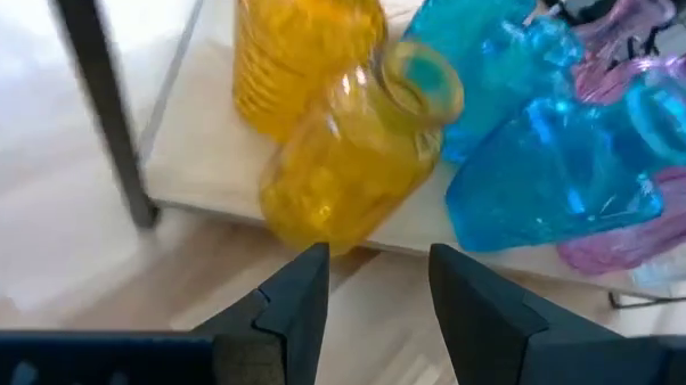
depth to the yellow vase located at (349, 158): 6 in
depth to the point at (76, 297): 8 in
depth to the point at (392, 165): 6 in
